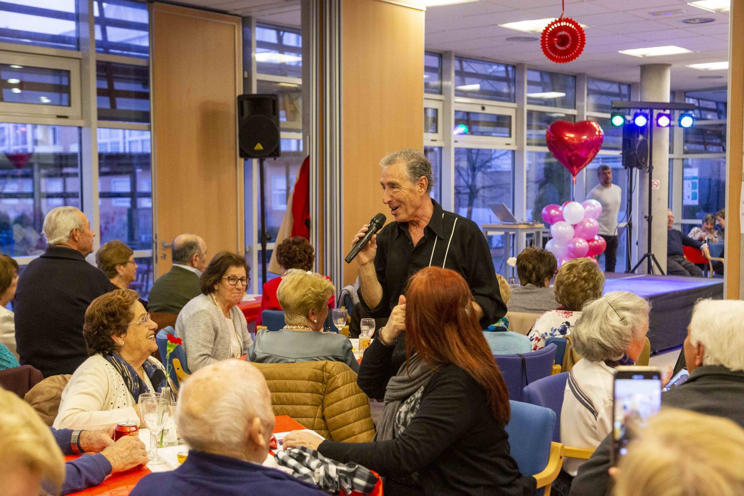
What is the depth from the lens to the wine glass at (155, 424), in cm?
235.4
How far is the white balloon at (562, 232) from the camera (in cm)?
957.8
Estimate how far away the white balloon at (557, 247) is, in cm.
956.2
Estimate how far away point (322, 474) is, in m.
2.09
